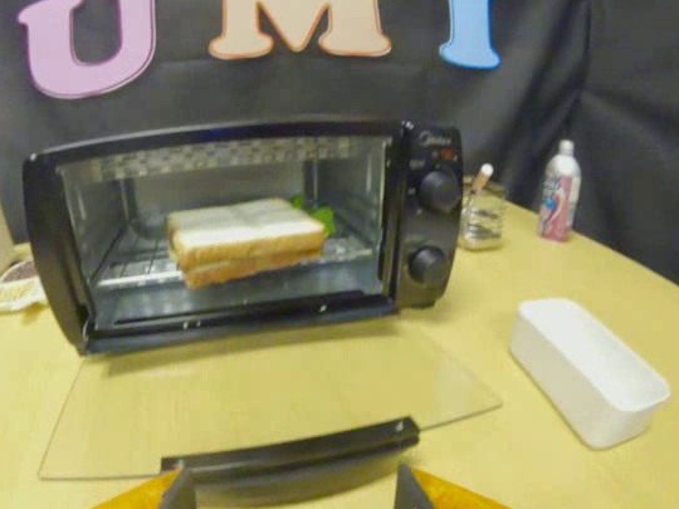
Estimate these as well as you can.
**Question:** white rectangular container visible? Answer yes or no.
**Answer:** yes

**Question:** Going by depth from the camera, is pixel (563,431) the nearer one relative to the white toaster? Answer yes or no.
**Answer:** There isn't a white toaster in this view.

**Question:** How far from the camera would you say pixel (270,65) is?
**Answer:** 27.2 inches

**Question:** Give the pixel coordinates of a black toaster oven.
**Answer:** (423,213)

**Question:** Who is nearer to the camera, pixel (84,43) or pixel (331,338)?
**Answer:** pixel (331,338)

